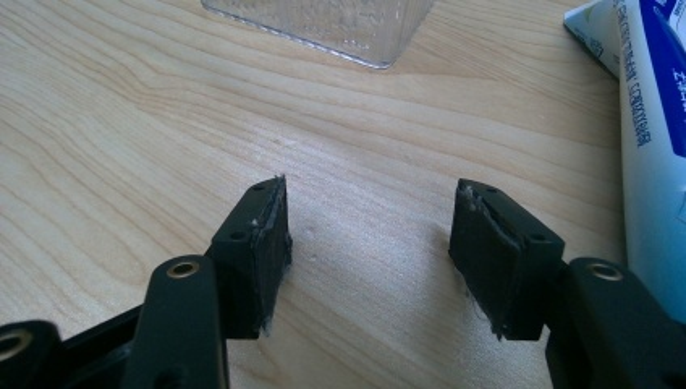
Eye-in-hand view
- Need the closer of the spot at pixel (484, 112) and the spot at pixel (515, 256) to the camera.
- The spot at pixel (515, 256) is nearer the lens.
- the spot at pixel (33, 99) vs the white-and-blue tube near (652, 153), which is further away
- Probably the spot at pixel (33, 99).
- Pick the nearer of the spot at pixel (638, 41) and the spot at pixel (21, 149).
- The spot at pixel (638, 41).
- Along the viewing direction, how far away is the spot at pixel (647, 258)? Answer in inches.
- The depth is 3.3in.
